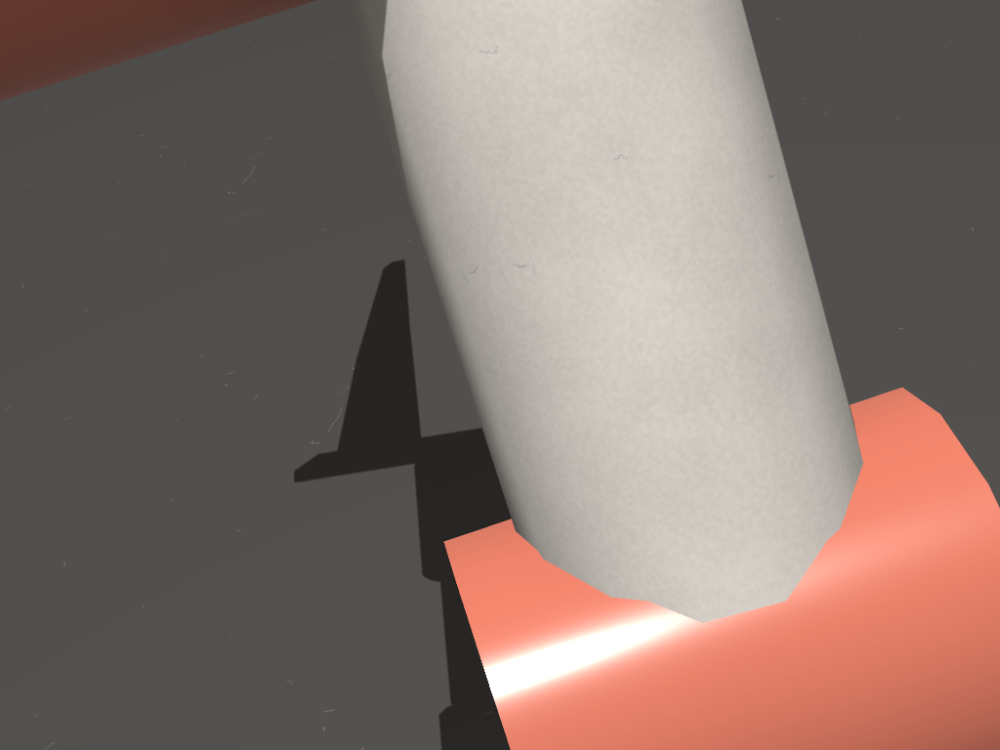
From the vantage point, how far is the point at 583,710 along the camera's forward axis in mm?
233

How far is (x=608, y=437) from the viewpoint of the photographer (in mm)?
232

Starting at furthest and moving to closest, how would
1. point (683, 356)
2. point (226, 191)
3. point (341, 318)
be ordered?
point (226, 191)
point (341, 318)
point (683, 356)

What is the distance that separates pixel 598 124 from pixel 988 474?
1.197ft

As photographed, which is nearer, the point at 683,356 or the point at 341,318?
the point at 683,356

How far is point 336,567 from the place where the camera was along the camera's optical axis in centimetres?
57.8

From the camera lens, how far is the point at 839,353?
1.981 feet

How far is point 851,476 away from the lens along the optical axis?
0.24 metres

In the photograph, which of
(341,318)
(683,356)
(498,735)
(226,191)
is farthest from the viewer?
(226,191)

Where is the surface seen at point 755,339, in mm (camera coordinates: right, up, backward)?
(34, 5, -231)

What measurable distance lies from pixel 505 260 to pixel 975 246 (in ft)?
1.44

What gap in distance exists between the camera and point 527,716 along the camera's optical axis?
0.23 m

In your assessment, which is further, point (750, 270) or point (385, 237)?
point (385, 237)

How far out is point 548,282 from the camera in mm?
227

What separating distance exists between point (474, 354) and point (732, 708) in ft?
0.20

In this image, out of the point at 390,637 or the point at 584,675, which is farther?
the point at 390,637

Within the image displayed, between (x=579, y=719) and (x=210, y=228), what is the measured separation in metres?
0.54

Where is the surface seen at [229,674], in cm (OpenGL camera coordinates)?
(-8.7, -9.6, -55.3)

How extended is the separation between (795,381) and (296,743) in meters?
0.33

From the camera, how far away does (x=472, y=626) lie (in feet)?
0.79

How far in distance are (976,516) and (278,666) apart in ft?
1.14

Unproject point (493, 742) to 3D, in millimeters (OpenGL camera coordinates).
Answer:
(-2, -109, -512)

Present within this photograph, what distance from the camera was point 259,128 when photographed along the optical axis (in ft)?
2.60
